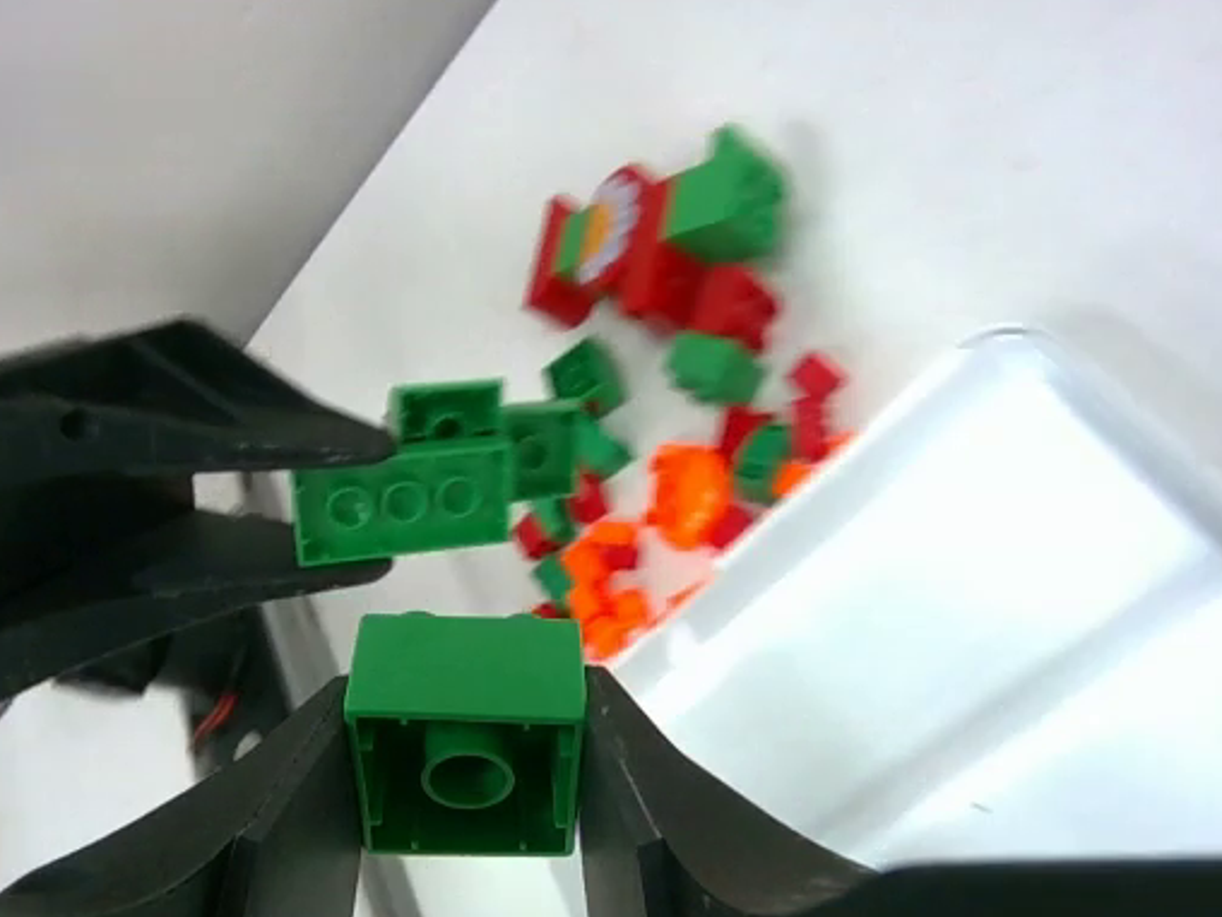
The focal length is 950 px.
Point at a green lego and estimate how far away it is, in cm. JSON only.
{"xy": [463, 706], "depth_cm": 12.3}
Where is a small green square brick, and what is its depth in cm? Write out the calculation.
Position in the image: (713, 369)
Opposite edges: (670, 360), (759, 380)
Span in pixels = √((759 − 670)² + (380 − 360)²) = 91 px
True span ≈ 3.9 cm
Distance from the camera = focal length × true span ÷ span in pixels = 950 × 3.9 ÷ 91 = 40.7 cm
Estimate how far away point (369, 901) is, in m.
0.51
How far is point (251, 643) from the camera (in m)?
0.63
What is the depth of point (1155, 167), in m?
0.33
